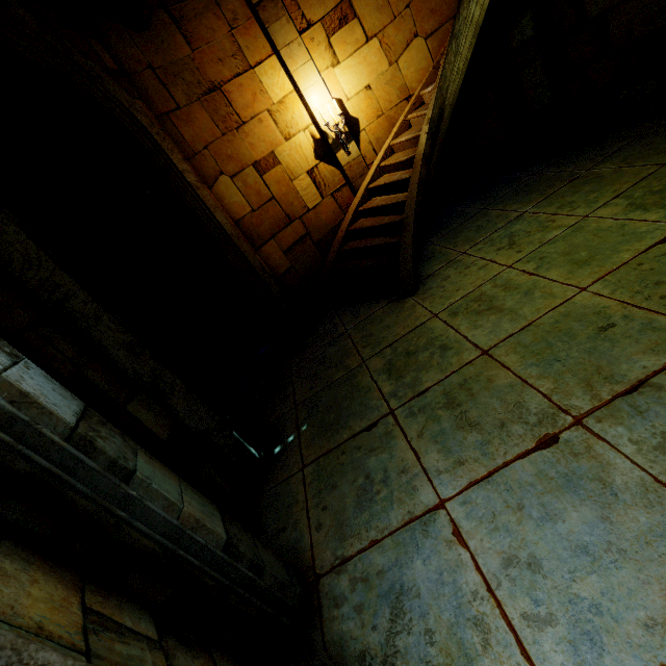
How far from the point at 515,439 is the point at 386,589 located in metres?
1.39

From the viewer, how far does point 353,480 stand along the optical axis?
3047 mm

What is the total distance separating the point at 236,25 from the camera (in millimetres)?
5863

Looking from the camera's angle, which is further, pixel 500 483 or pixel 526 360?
pixel 526 360

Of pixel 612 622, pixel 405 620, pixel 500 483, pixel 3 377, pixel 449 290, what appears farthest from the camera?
pixel 449 290

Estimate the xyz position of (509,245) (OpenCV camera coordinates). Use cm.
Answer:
(250, -125, 472)

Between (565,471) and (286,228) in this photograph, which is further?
(286,228)

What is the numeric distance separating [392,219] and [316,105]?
2911 mm

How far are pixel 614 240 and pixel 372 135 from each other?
5.15 meters

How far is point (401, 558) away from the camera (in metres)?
2.30

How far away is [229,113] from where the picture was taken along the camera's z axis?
6.02 metres

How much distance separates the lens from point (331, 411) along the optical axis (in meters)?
4.03

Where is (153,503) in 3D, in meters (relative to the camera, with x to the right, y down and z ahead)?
(-0.95, 0.90, 1.77)

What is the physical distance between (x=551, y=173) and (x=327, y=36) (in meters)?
4.80

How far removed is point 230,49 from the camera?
5895mm

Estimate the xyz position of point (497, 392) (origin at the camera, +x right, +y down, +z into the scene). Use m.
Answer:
(1.44, 0.52, 2.91)

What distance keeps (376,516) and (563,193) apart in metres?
5.30

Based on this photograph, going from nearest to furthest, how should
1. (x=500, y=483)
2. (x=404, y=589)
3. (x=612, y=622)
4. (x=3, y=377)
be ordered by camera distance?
(x=3, y=377), (x=612, y=622), (x=404, y=589), (x=500, y=483)

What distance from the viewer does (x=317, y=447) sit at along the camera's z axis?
12.0 feet

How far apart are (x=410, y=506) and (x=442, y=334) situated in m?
2.07

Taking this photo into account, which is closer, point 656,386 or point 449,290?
point 656,386

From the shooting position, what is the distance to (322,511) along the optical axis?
2.97 metres

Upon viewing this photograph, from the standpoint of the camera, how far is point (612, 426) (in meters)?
2.21
